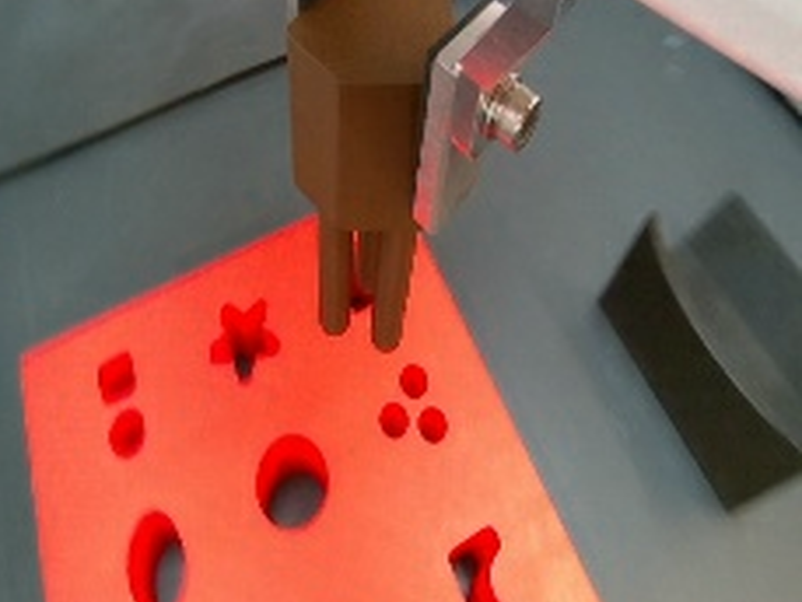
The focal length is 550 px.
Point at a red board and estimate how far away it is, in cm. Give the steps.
Location: (145, 435)
Opposite edges: (29, 456), (527, 456)
Span in pixels = 527 - 29 = 498 px
Actual span ≈ 25.1 cm
Distance from the camera = focal length · actual span / span in pixels = 550 · 25.1 / 498 = 27.7 cm
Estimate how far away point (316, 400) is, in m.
0.289
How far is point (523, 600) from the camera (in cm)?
25.0
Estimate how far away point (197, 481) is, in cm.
27.1
